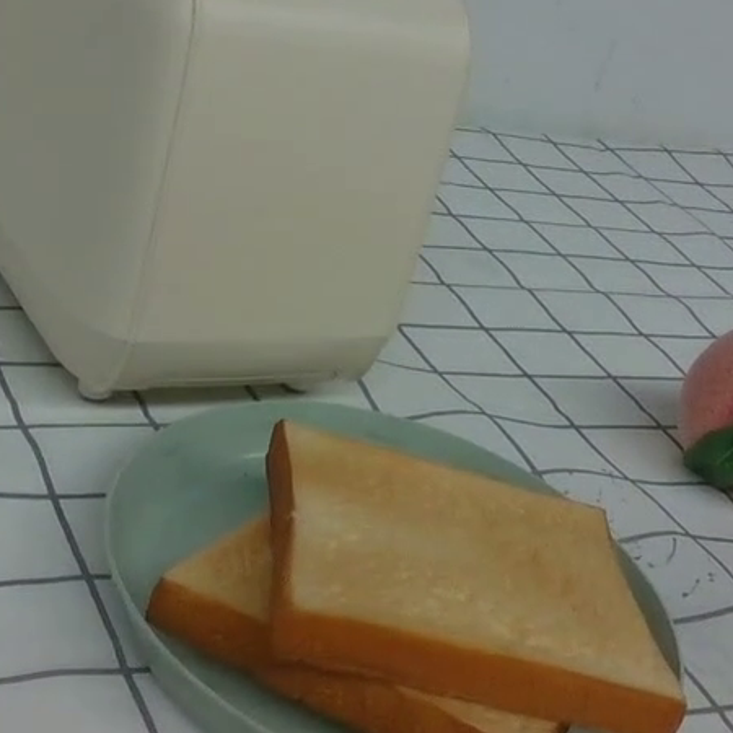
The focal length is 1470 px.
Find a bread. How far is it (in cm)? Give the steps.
Position in the image: (453, 590)
Endpoints: (271, 539), (648, 624)
Apparent span = √((648 − 271)² + (624 − 539)²) = 386 px
Physical span ≈ 11.1 cm
Depth = focal length × physical span ÷ apparent span = 1470 × 11.1 ÷ 386 = 42.3 cm
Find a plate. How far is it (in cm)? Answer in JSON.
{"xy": [193, 479], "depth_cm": 49.4}
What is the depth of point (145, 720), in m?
0.398
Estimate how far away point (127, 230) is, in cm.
47.2
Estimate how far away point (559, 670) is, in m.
0.386
